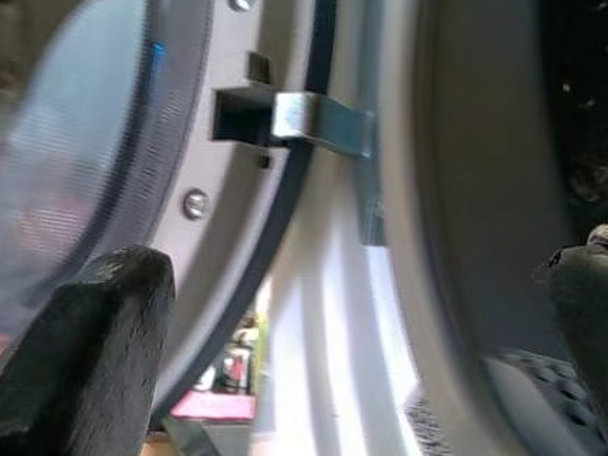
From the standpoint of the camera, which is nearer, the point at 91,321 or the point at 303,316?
the point at 91,321

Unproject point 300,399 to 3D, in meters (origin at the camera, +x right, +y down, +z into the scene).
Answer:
(-0.002, 0.077, 0.253)

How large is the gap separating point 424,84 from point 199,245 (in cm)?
11.3

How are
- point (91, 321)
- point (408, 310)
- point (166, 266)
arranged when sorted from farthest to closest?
point (408, 310)
point (166, 266)
point (91, 321)

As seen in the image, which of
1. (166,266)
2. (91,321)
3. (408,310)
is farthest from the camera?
(408,310)

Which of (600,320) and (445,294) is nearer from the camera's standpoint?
(600,320)

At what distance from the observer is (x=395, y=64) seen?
22.9 cm

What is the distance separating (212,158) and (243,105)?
0.026 meters

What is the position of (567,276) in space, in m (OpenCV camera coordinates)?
(0.042, 0.008, 0.094)

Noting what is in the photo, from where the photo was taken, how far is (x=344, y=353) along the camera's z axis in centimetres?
24.3

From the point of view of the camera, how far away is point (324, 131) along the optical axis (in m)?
0.240

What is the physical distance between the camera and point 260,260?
256 mm

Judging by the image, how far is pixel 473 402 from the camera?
201 millimetres

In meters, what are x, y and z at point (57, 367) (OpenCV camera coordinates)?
(-0.027, 0.015, 0.061)

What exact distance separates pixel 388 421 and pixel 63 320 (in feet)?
0.599

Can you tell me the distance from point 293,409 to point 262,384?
0.066ft

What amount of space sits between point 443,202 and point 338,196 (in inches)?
1.85

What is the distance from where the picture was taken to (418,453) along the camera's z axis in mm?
213

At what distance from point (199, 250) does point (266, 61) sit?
0.086 meters

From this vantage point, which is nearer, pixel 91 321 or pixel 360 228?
pixel 91 321

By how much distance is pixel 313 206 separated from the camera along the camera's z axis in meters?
0.265

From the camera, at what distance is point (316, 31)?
25.9cm

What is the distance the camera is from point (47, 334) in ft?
0.214
